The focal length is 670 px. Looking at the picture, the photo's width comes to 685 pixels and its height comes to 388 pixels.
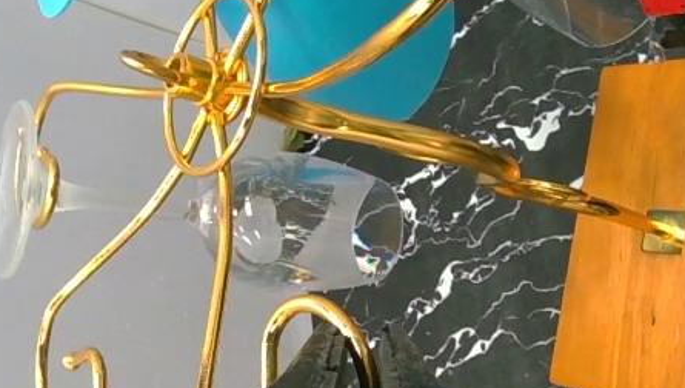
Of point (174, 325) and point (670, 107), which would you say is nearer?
point (670, 107)

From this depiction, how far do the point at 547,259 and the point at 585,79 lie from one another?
0.131 m

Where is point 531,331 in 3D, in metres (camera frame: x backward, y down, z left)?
(-0.464, 0.099, -0.136)

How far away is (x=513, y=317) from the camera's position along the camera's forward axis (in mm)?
478

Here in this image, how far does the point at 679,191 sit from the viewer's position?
0.390 m

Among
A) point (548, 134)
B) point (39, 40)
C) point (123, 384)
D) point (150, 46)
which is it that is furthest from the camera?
point (150, 46)

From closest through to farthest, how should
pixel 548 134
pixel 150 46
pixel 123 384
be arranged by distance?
pixel 548 134, pixel 123 384, pixel 150 46

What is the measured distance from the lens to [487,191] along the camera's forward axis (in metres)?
0.521

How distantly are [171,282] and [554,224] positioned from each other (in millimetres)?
333

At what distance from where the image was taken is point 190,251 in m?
0.621

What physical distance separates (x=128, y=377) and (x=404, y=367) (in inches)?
18.72

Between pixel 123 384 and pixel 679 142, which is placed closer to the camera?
pixel 679 142

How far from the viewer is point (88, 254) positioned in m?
0.557

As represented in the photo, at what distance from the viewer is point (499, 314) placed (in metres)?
0.489

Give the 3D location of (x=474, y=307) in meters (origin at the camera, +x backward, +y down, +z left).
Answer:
(-0.507, 0.088, -0.103)

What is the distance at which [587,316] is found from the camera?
0.417m

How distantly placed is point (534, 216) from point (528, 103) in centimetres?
8.8

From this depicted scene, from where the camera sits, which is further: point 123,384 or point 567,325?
point 123,384

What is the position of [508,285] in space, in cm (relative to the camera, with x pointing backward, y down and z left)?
(-48.8, 6.9, -12.5)

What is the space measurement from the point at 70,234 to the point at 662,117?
453 millimetres

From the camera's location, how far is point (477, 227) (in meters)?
0.522

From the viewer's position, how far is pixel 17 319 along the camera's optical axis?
19.70 inches

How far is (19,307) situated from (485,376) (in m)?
0.355
